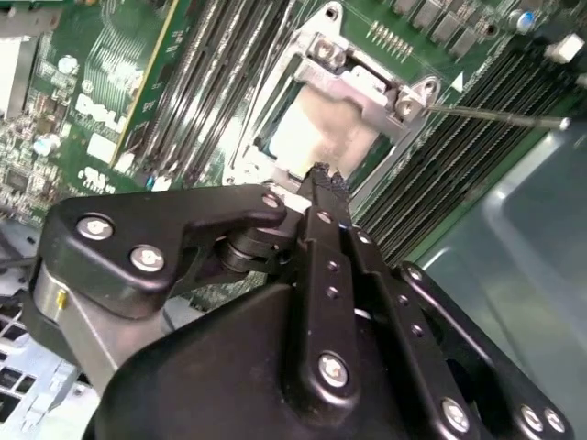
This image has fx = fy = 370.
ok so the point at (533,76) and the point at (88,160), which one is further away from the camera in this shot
the point at (88,160)
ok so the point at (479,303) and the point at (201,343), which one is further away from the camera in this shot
the point at (479,303)
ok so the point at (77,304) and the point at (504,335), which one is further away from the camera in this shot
the point at (504,335)
